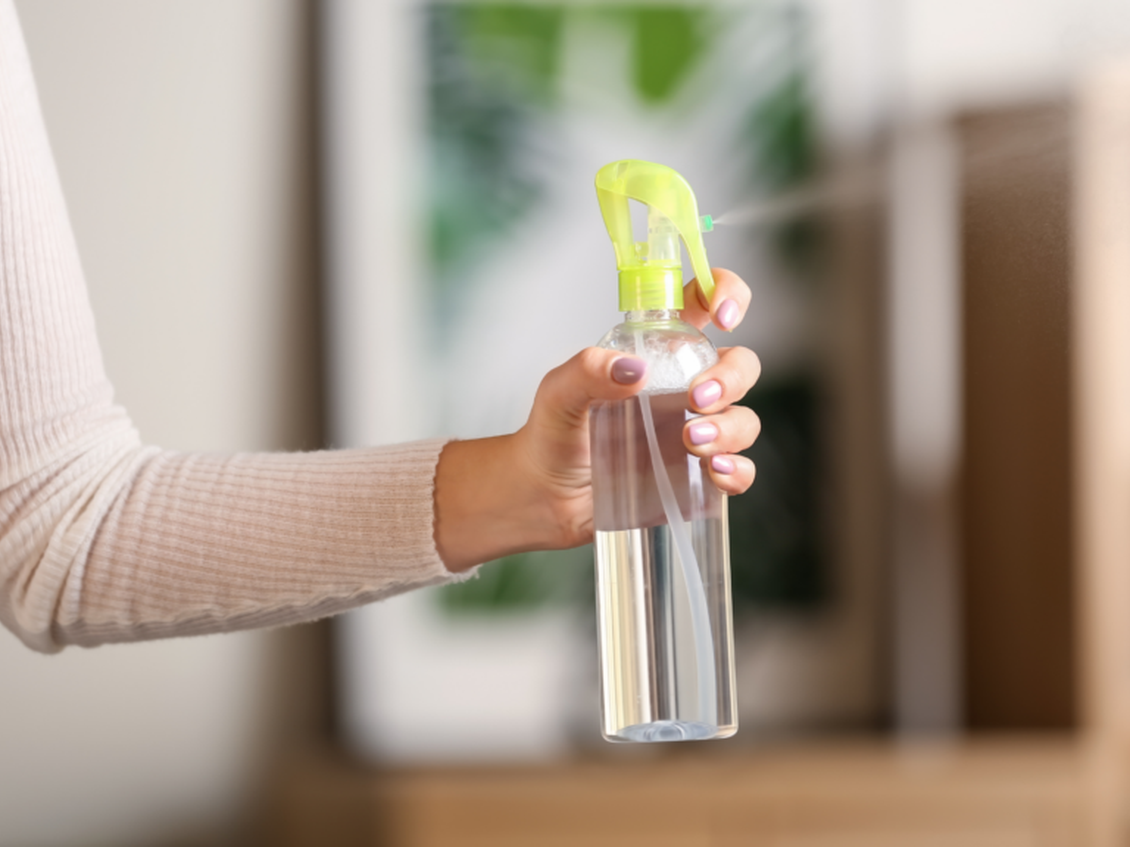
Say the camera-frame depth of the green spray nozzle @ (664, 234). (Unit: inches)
31.1in.
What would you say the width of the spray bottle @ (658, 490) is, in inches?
1.9in.
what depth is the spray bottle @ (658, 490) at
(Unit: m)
0.803m.
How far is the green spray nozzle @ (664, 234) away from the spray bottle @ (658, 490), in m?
0.102m.
